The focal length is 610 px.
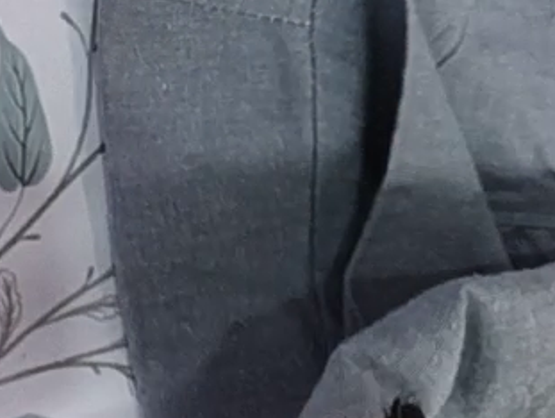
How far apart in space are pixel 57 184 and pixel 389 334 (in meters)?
0.074

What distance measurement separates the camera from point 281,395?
145 millimetres

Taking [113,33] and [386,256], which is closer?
[113,33]

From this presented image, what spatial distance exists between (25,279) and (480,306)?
0.310ft

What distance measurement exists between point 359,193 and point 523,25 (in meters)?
0.080

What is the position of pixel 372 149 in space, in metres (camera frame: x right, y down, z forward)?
(0.024, -0.015, 0.150)

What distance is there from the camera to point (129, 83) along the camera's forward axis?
127 mm

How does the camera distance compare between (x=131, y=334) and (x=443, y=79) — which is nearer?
(x=131, y=334)

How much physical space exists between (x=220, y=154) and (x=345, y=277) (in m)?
0.043

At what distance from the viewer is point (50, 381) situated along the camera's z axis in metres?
0.128

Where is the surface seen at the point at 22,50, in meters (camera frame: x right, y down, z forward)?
(-0.055, -0.031, 0.119)

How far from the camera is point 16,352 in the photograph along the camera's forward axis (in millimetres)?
124

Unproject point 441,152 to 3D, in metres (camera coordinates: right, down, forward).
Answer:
(0.043, -0.015, 0.156)

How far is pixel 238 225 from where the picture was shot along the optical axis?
139 mm

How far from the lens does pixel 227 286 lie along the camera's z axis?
13.9cm

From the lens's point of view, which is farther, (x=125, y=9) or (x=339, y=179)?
(x=339, y=179)

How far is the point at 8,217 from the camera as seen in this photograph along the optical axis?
0.121 meters

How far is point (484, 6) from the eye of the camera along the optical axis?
16.3 centimetres

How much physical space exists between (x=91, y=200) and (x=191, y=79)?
0.034 m

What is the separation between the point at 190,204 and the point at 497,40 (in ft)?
0.338

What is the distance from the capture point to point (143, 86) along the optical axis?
12.8 cm
